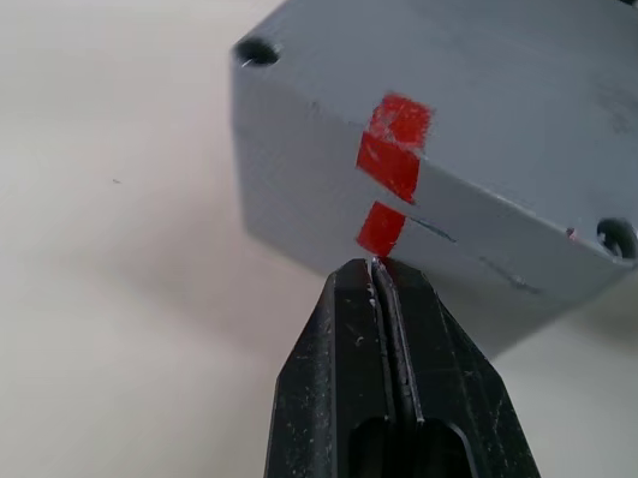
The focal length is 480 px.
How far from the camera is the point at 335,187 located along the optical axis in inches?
3.49

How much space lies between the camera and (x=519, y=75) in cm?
8.8

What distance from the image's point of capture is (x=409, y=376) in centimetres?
6.2

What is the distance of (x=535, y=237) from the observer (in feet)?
0.241

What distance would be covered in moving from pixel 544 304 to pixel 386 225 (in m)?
0.032

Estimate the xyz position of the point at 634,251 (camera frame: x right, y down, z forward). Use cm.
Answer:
(4.8, 0.2, 7.1)

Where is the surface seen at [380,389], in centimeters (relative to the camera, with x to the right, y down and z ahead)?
(0.8, 1.9, 6.0)

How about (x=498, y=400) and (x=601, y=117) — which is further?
(x=601, y=117)

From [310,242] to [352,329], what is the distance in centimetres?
4.0

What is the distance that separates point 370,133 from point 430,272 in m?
0.032

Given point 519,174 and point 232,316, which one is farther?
point 232,316

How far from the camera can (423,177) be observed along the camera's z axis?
7.6cm

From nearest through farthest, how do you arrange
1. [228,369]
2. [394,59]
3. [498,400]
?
[498,400]
[394,59]
[228,369]

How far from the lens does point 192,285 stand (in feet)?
0.394

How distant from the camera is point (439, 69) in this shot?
84 mm

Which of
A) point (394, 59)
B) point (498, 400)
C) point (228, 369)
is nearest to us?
point (498, 400)

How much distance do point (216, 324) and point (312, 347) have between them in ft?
0.165

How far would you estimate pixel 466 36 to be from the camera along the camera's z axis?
0.091 m

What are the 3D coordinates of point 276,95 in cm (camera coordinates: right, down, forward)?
(-0.7, -2.4, 7.8)

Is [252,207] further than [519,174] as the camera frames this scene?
Yes

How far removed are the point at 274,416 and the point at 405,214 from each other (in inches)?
1.64

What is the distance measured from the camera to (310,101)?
76 millimetres

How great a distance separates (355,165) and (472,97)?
0.078ft
